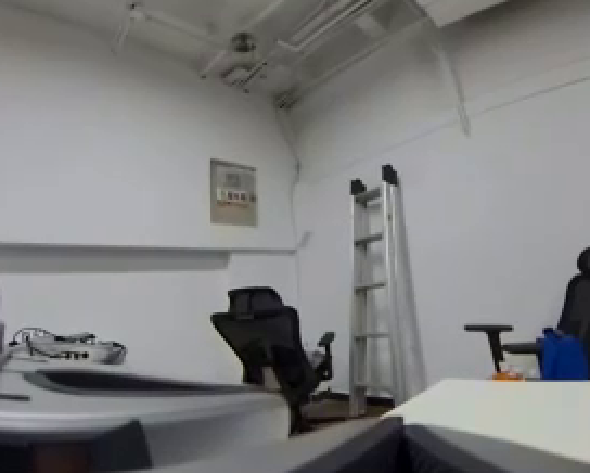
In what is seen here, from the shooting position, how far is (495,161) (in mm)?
1895

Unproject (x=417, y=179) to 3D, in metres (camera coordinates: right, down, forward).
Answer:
(0.914, -0.455, 2.355)

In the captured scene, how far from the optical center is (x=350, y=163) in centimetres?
287.4

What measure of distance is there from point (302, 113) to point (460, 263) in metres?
2.280

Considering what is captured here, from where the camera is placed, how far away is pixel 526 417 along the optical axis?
36.0cm

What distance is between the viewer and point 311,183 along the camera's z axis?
10.448ft

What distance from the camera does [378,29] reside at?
2.547m

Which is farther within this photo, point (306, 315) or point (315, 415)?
point (306, 315)

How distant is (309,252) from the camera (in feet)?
10.225

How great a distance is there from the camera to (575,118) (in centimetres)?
148.8

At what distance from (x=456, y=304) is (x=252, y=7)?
9.216 ft

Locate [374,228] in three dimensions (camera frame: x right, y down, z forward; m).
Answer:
(0.627, -0.065, 2.583)

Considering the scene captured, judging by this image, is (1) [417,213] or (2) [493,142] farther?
(1) [417,213]

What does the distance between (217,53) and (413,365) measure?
3067 mm

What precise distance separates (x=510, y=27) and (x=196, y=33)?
93.52 inches

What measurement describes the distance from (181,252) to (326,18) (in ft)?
7.045

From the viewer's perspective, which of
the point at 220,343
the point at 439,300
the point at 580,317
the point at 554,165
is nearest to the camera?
the point at 580,317

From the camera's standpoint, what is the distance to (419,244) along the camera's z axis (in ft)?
7.572

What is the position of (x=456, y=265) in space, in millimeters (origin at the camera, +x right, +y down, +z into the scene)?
(1113, 202, 2071)

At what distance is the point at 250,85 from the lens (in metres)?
3.173

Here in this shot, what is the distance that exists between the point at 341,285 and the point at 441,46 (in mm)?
2150

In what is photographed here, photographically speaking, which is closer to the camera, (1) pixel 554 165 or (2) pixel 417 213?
(1) pixel 554 165

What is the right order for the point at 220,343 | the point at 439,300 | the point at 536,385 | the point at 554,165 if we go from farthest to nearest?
the point at 220,343 → the point at 439,300 → the point at 554,165 → the point at 536,385
